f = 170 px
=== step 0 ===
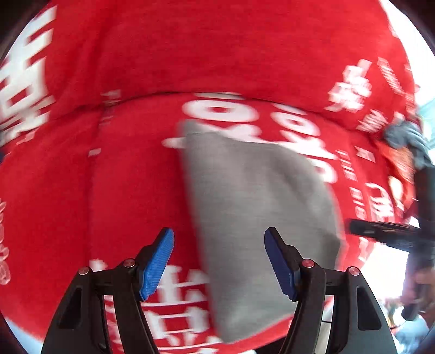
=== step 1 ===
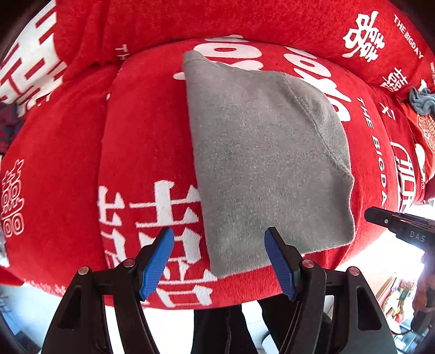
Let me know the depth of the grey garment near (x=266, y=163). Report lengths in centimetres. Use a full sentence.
From where the picture was taken, the grey garment near (x=266, y=163) is about 17.8 cm away.
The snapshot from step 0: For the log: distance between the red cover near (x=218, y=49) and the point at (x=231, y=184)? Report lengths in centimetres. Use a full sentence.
The distance of the red cover near (x=218, y=49) from the point at (x=231, y=184) is about 21.6 cm.
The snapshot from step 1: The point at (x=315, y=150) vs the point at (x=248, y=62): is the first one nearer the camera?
Yes
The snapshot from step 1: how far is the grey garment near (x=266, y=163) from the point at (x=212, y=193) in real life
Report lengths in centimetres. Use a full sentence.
The point at (x=212, y=193) and the grey garment near (x=266, y=163) are 6.9 cm apart.
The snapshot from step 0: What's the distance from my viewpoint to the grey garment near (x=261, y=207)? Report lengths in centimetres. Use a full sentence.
The photo places the grey garment near (x=261, y=207) at a depth of 20.1 cm.
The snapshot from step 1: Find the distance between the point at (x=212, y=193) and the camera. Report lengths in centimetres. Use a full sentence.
The distance from the camera to the point at (x=212, y=193) is 17.4 cm.
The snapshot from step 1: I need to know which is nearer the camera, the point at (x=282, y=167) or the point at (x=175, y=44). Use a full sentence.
Between the point at (x=282, y=167) and the point at (x=175, y=44), the lens is nearest to the point at (x=282, y=167).
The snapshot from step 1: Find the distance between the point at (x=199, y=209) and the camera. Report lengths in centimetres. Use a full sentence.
Seen from the camera, the point at (x=199, y=209) lies at a depth of 21.2 cm.
